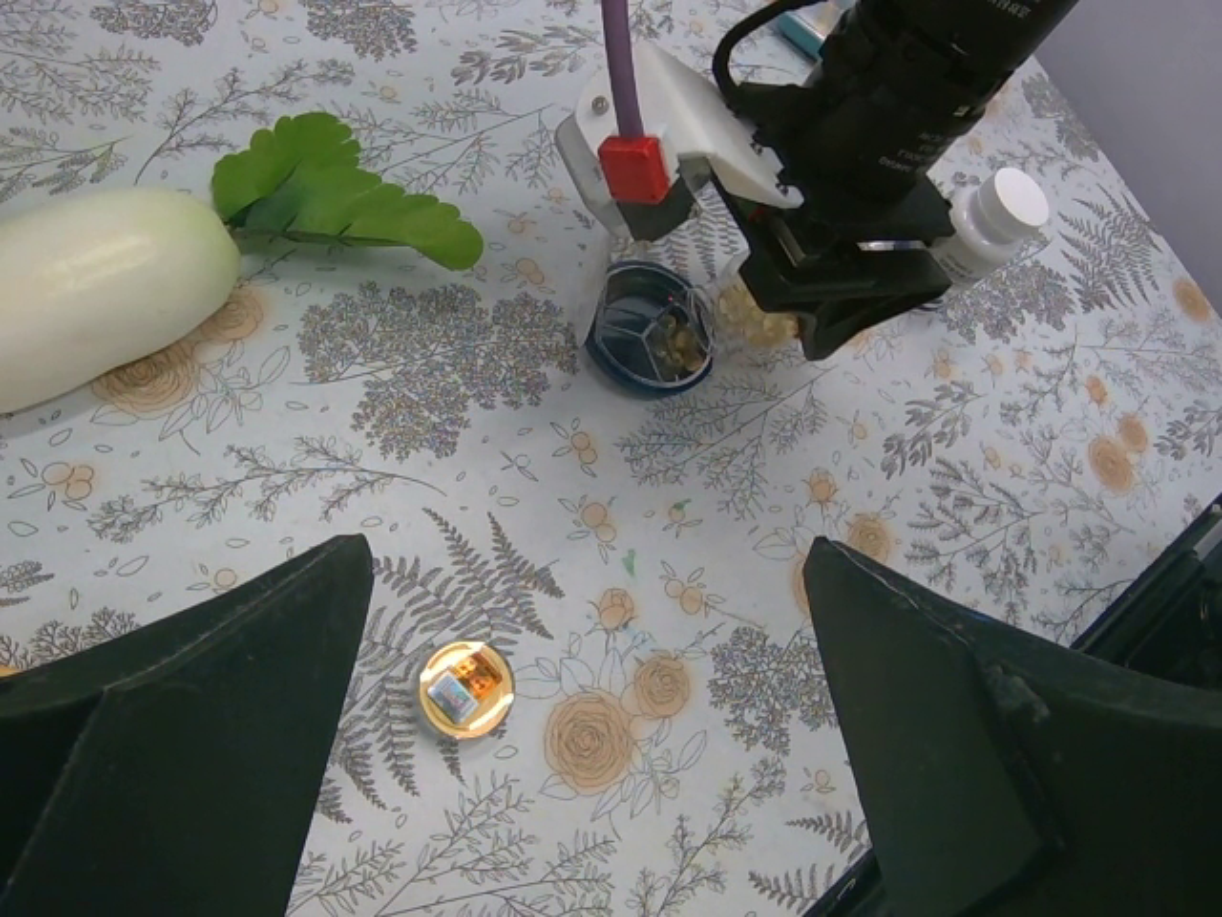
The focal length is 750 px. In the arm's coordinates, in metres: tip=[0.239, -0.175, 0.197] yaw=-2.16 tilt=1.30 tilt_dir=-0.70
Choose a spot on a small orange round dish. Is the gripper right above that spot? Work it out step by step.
Small orange round dish: pixel (466, 690)
Going straight down, the gripper lands at: (437, 666)
Error right in the image ≈ 0.012 m
Error up in the image ≈ -0.009 m
Image right, in the arm's axes = (cos(yaw), sin(yaw)) = (cos(-2.16), sin(-2.16)) = (-0.556, -0.831)
Image up, in the arm's axes = (-sin(yaw), cos(yaw)) = (0.831, -0.556)
Move = error right × image right + error up × image up = 0.012 × (-0.556, -0.831) + (-0.009) × (0.831, -0.556) = (-0.014, -0.005) m
Goal = tip + move = (0.239, -0.175) + (-0.014, -0.005) = (0.225, -0.180) m
Length of the move = √((-0.014)² + (-0.005)²) = 0.015 m
Lined up (within 0.02 m)? 0.015 < 0.02, so yes
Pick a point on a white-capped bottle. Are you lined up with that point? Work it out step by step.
White-capped bottle: pixel (997, 207)
Going straight down, the gripper lands at: (437, 666)
Error right in the image ≈ 0.264 m
Error up in the image ≈ 0.244 m
Image right, in the arm's axes = (cos(yaw), sin(yaw)) = (cos(-2.16), sin(-2.16)) = (-0.556, -0.831)
Image up, in the arm's axes = (-sin(yaw), cos(yaw)) = (0.831, -0.556)
Move = error right × image right + error up × image up = 0.264 × (-0.556, -0.831) + 0.244 × (0.831, -0.556) = (0.056, -0.355) m
Goal = tip + move = (0.239, -0.175) + (0.056, -0.355) = (0.295, -0.530) m
Length of the move = √(0.056² + (-0.355)²) = 0.359 m
Lined up (within 0.02 m)? 0.359 ≥ 0.02, so no
